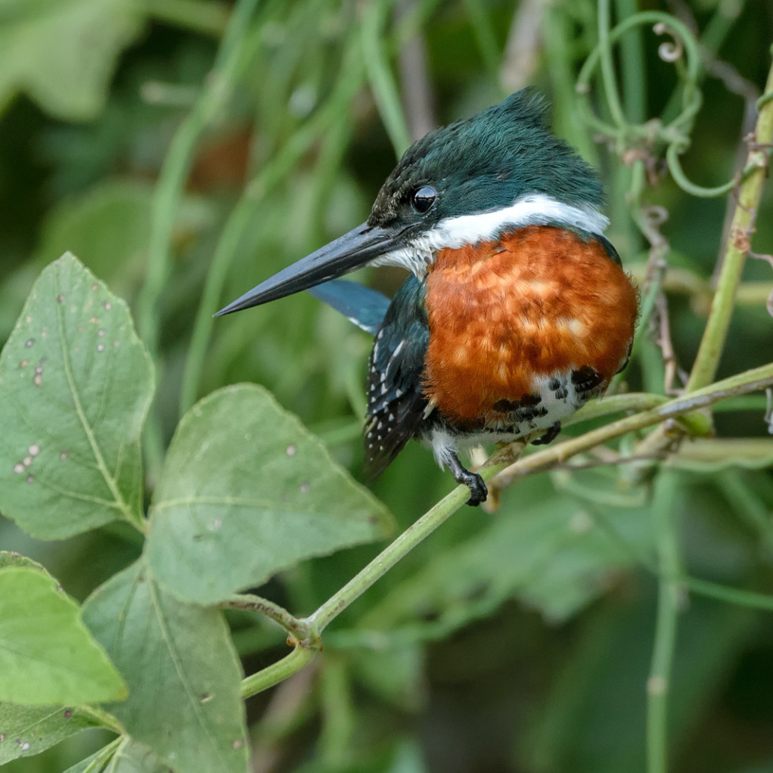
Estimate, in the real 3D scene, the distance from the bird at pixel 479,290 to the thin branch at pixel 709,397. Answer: 8.1 centimetres.
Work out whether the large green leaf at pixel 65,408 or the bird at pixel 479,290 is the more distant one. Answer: The bird.
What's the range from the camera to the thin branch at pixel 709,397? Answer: 35.8 centimetres.
